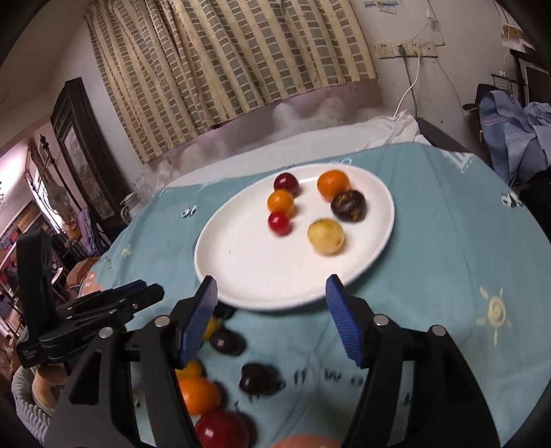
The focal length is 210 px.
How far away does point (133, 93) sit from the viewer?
2.825ft

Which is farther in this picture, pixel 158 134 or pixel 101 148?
pixel 101 148

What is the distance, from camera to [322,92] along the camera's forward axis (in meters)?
0.85

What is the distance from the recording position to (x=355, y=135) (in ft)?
1.45

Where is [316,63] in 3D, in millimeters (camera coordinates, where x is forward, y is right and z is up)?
(654, 175, 648)

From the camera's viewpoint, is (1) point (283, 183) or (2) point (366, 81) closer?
(1) point (283, 183)

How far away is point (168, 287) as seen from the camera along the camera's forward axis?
0.28 m

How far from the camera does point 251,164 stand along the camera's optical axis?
55.0cm

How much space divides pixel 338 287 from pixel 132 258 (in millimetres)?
455

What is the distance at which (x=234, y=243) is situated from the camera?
30.1 centimetres

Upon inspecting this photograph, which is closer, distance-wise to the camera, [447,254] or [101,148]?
[447,254]

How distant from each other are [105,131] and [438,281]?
6.437 feet

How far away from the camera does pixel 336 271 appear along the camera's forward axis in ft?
0.66

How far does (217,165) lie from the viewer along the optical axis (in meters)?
0.67

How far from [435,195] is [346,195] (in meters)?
0.11

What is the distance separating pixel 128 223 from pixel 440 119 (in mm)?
1750

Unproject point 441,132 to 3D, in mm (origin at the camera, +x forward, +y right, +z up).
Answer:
(338, 389, 215)

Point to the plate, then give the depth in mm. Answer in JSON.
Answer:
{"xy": [261, 269], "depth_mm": 242}

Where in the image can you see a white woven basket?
(24,396)
